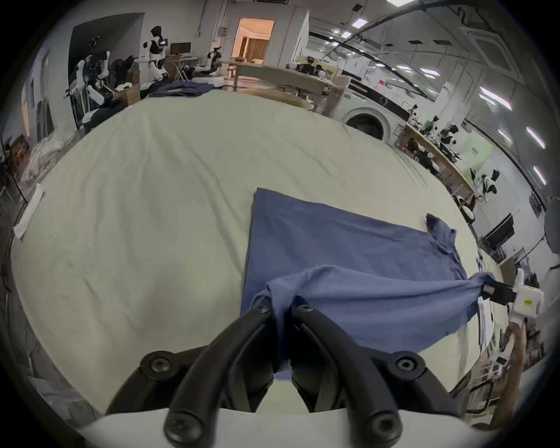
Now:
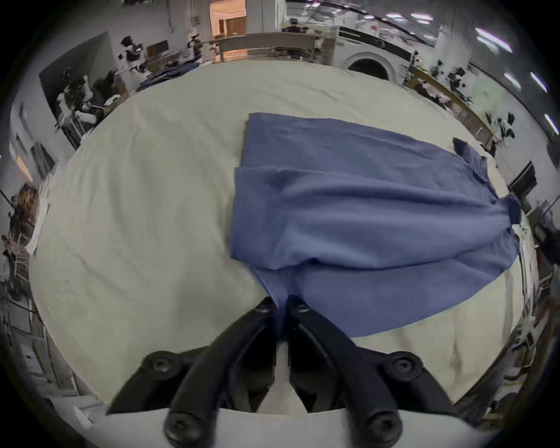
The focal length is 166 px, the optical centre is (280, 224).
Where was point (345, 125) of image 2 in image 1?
[336, 209]
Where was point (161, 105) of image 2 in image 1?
[174, 133]
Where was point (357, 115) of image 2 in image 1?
[347, 196]
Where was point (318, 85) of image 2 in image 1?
[320, 152]
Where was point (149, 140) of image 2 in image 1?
[162, 181]
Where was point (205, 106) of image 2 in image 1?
[218, 158]
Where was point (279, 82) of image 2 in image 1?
[287, 142]
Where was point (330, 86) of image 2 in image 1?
[331, 154]
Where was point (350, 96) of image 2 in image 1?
[346, 169]
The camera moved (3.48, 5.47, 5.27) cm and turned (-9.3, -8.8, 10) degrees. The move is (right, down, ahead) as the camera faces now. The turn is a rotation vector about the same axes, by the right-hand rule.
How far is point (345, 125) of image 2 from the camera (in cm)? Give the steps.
In image 1: (336, 209)
Lens distortion: too large to triangulate
Depth by eye ~ 20.4 cm
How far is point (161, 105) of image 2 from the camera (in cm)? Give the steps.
In image 1: (174, 133)
Lens distortion: too large to triangulate
Depth by eye ~ 25.4 cm
